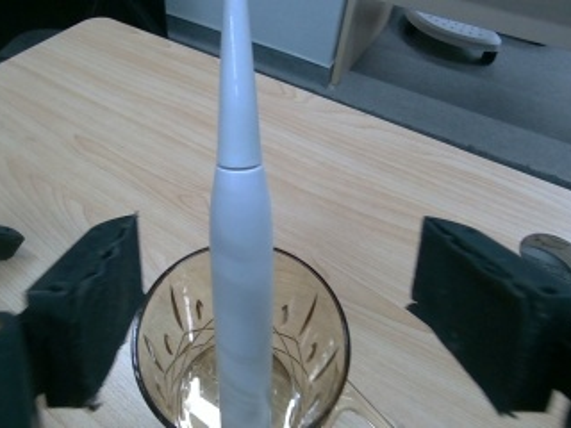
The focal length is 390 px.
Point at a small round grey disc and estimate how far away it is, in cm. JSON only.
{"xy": [559, 259], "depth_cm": 27.9}
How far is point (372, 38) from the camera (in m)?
1.604
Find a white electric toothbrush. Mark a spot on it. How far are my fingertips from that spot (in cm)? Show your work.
Where the fingertips would meet: at (274, 243), depth ~ 11.2 cm
White electric toothbrush: at (241, 232), depth ~ 13.0 cm
Ahead = object depth - fingertip depth = 13.0 - 11.2 = 1.8 cm
Right of the fingertips ~ -0.9 cm
Down from the fingertips ~ -0.2 cm
Straight-line distance = sqrt(ahead**2 + right**2 + down**2) = sqrt(1.8**2 + (-0.9)**2 + (-0.2)**2) = 2.0 cm
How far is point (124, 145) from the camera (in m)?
0.341
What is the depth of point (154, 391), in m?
0.135
